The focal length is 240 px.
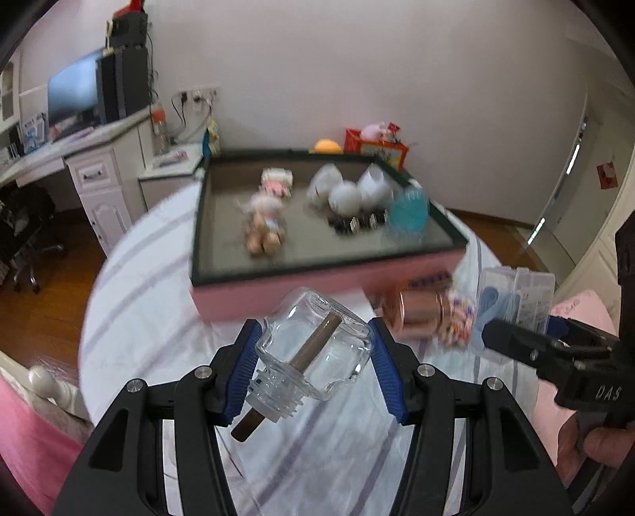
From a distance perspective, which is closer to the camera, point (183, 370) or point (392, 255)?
point (183, 370)

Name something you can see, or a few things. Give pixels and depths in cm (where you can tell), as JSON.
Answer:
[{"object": "pink tray", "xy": [318, 282], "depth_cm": 19.7}, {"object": "small clear glass jar", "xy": [318, 343]}, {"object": "copper-coloured cylinder", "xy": [421, 316], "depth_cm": 18.5}]

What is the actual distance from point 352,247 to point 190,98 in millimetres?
1326

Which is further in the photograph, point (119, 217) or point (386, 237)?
point (119, 217)

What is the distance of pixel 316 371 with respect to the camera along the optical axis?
97 millimetres

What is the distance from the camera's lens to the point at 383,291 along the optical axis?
0.773 ft

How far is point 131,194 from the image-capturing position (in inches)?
34.60

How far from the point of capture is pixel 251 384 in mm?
93

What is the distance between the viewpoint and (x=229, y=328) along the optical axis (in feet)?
0.636

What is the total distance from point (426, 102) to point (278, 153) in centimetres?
142.8

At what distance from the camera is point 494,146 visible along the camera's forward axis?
4.619 feet

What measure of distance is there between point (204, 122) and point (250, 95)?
0.968 ft

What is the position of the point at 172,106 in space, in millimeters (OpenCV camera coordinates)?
(-774, -859, 994)

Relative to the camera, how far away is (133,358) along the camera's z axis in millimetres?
152

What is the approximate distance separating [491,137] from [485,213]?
2.657 ft

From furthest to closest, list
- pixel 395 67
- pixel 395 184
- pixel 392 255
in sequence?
1. pixel 395 67
2. pixel 395 184
3. pixel 392 255

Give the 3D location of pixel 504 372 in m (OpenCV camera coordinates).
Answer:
(0.203, 0.117, 0.177)

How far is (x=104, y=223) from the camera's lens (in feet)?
2.842
